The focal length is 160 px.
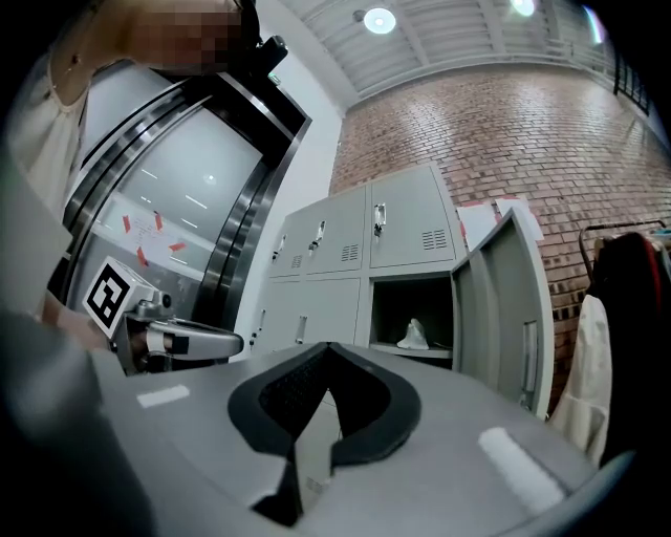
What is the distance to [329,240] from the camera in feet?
2.207

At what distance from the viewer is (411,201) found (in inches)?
20.32

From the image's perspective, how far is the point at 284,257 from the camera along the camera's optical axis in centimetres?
81.8

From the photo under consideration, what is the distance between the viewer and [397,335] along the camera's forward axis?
61.7 centimetres

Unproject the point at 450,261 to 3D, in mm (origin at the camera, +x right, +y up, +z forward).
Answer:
(318, 12, 381)

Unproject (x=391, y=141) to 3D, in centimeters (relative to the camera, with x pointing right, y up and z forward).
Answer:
(58.5, 129.5, 133.7)

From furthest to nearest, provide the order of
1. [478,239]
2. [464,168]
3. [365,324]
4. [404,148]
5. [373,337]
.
[404,148], [464,168], [478,239], [373,337], [365,324]

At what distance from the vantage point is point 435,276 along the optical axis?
15.97 inches

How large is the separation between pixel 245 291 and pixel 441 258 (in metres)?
0.860

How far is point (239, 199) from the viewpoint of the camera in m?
0.964

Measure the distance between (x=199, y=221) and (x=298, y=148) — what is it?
41.16 inches

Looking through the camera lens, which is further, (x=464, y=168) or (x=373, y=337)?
(x=464, y=168)

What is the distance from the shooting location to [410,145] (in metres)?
1.179

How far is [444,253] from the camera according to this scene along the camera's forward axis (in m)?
0.399

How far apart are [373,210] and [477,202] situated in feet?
2.400

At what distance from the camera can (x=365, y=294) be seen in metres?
0.493

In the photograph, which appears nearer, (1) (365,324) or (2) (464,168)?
(1) (365,324)

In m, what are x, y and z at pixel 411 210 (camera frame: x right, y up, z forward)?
(0.267, 0.195, 0.504)

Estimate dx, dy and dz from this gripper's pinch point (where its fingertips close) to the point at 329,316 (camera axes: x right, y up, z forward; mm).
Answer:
(-11, -120, 427)

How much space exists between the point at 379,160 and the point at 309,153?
2.192ft

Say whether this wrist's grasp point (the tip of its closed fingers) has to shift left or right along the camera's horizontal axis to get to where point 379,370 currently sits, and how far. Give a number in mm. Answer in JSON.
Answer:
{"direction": "right", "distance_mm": 28}

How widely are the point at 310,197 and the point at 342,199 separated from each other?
629 millimetres

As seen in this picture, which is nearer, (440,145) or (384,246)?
(384,246)

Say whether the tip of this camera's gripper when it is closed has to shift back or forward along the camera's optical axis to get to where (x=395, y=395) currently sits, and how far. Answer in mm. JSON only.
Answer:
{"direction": "back", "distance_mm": 61}

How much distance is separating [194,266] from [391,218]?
101.5cm

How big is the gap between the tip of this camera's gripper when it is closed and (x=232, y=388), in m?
0.070

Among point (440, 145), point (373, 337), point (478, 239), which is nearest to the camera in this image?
point (373, 337)
